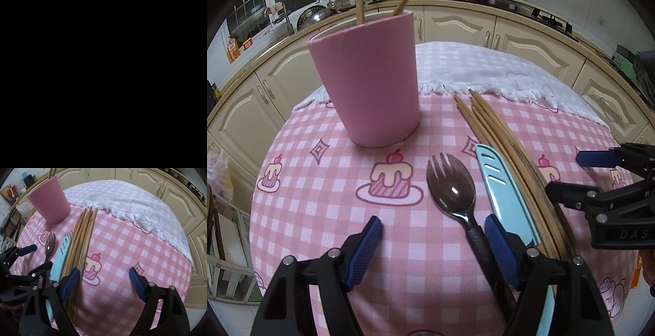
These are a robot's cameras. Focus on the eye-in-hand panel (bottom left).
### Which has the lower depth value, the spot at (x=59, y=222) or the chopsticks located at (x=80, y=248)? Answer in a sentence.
Of the spot at (x=59, y=222) and the chopsticks located at (x=80, y=248), nearest the camera position is the chopsticks located at (x=80, y=248).

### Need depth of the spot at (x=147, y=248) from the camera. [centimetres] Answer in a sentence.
From the viewpoint of this photo, the spot at (x=147, y=248) is 13.1 cm away.

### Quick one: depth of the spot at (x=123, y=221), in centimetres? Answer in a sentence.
In camera coordinates, the spot at (x=123, y=221) has a depth of 15.7 cm.

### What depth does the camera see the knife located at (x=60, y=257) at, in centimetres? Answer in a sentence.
The depth at the knife located at (x=60, y=257) is 12.8 cm.

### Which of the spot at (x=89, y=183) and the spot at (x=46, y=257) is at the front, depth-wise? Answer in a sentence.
Between the spot at (x=89, y=183) and the spot at (x=46, y=257), the one that comes first in depth is the spot at (x=46, y=257).

